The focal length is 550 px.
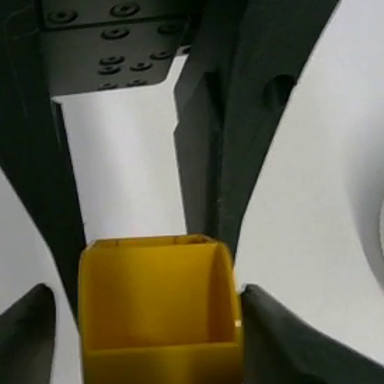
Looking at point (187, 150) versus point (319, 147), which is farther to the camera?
point (319, 147)

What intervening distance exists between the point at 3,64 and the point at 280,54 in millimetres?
58

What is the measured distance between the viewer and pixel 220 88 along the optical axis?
13.1 centimetres

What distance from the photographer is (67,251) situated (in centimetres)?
14.3

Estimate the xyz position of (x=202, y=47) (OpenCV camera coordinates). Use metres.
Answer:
(0.002, -0.037, 0.143)

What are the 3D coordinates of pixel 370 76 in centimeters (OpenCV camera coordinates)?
(14.5, -9.4, 46.4)

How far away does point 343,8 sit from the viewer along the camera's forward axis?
483 mm

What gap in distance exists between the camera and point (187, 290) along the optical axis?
123mm

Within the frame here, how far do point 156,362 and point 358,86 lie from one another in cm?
39.4

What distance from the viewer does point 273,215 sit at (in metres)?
0.399

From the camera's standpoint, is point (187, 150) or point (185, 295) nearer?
point (185, 295)

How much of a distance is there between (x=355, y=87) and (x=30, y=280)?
29.5 cm

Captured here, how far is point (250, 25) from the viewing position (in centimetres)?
11.3

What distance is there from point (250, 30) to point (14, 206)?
0.278 meters

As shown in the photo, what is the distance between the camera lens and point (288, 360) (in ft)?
0.315

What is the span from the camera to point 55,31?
0.444ft

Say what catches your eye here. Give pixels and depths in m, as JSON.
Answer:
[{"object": "yellow brick", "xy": [160, 313], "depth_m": 0.121}]
